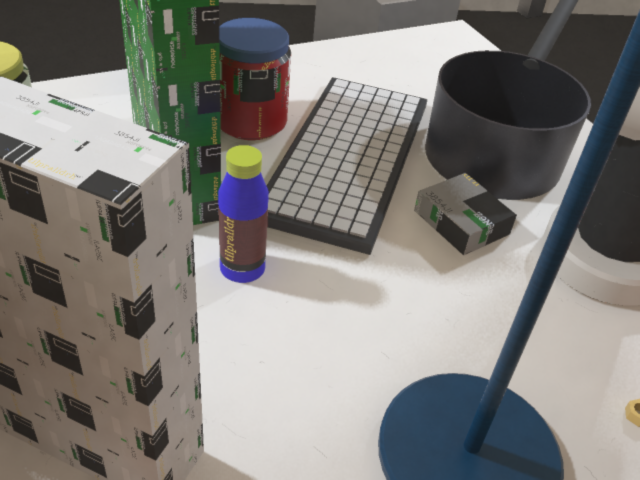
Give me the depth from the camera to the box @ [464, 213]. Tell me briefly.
Close to 72.9 cm.
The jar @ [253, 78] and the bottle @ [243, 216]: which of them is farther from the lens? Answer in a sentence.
It's the jar.
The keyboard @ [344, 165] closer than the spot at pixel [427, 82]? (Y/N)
Y
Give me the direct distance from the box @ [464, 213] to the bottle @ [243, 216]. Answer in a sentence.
It's about 24.2 cm.
